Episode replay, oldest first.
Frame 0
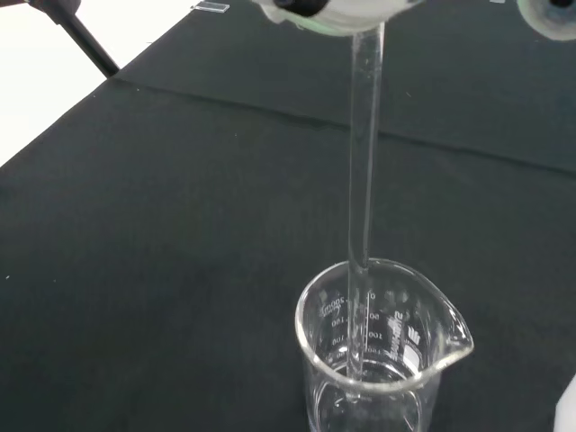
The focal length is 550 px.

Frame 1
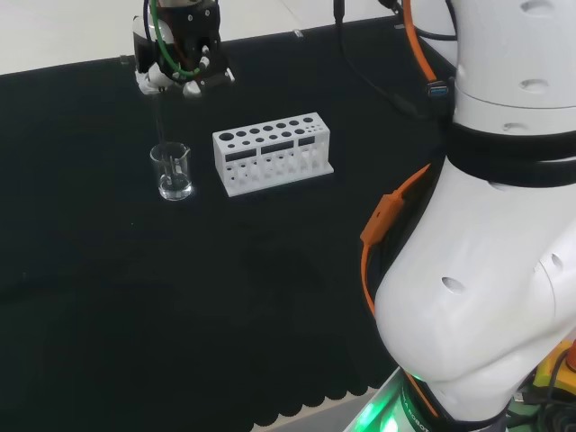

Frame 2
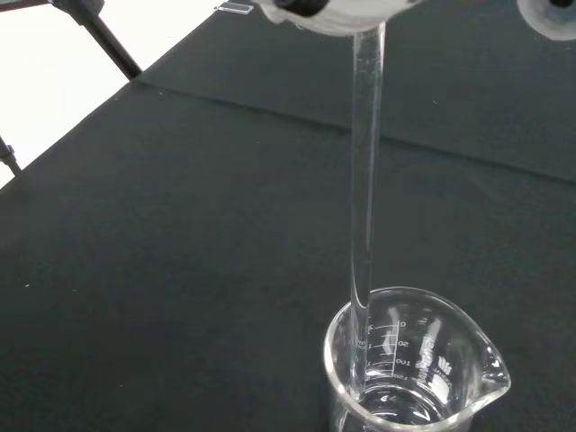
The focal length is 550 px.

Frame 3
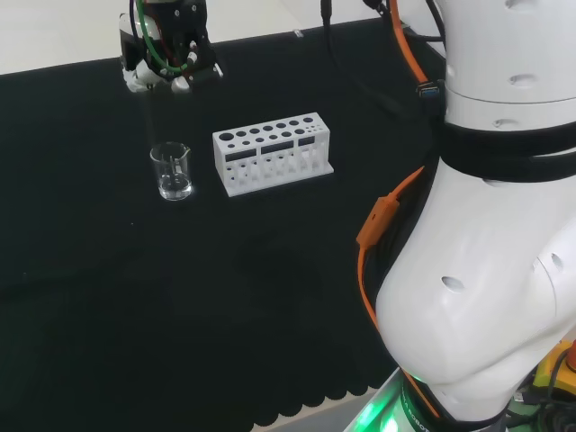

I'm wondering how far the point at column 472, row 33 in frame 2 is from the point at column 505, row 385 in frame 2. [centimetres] Just about 48.3 cm.
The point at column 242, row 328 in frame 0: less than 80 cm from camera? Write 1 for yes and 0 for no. 1
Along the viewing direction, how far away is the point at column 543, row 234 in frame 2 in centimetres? Approximately 39.4 cm.
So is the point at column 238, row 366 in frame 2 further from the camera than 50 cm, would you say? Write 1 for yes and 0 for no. 0
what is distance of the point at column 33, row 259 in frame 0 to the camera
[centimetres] Around 40.7 cm.
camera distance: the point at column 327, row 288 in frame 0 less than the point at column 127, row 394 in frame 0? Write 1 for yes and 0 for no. 1
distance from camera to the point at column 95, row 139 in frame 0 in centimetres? About 51.0 cm.
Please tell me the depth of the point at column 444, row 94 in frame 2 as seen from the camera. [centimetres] Somewhere near 52.6 cm.
